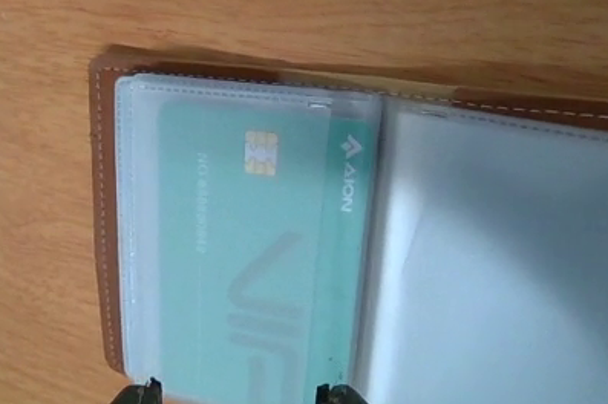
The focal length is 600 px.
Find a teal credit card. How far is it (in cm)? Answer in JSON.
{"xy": [264, 185], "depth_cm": 14.9}
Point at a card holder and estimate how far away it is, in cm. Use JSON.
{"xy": [523, 270], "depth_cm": 11.8}
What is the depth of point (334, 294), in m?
0.15
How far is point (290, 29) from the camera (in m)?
0.15
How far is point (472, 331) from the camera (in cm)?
12.8
